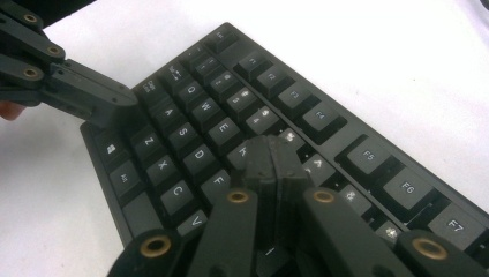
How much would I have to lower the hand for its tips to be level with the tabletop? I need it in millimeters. 30 mm
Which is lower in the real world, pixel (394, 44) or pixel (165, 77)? pixel (394, 44)
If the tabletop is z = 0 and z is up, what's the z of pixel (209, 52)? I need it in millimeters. 19 mm
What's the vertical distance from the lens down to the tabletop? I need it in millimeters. 130 mm
